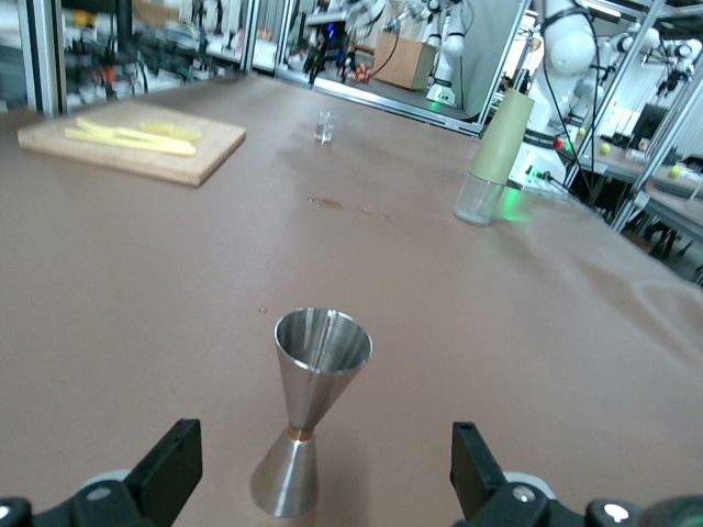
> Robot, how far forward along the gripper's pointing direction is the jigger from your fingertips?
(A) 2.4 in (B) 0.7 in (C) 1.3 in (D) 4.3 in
(A)
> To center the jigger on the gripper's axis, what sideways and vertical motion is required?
0.3 in left, 0.6 in up
